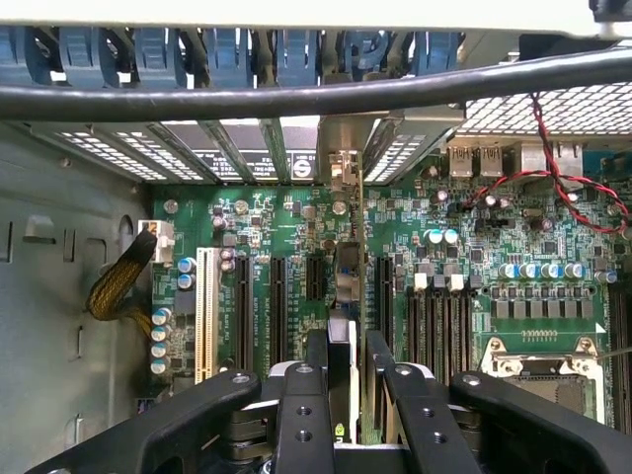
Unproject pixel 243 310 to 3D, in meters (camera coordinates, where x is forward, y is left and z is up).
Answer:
(0.226, 0.042, -0.040)

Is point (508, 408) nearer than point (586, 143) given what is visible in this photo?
Yes

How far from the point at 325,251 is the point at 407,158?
0.082 meters

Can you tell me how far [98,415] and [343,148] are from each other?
0.170 metres

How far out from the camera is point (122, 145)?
0.495ft

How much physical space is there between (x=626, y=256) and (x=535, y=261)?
57mm

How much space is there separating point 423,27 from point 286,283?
16.7 centimetres

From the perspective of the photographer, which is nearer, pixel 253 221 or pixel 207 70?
pixel 207 70

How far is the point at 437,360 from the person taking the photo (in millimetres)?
227

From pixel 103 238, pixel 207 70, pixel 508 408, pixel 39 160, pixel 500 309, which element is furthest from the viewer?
pixel 500 309

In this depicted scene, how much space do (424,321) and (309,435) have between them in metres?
0.162

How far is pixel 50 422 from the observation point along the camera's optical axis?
5.96 inches

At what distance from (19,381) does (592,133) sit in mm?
277

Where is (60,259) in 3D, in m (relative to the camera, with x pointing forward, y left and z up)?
(0.158, 0.104, -0.007)

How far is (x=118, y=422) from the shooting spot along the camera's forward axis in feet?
0.665

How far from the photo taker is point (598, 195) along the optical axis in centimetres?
23.8

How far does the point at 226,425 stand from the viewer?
9.8 cm

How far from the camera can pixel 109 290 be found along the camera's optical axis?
0.528 ft

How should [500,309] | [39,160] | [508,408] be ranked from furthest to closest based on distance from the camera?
[500,309] > [39,160] > [508,408]

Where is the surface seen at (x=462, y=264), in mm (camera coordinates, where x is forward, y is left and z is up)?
(233, -88, -14)

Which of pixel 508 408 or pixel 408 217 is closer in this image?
pixel 508 408

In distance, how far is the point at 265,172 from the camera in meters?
0.208

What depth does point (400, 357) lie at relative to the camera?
227 millimetres
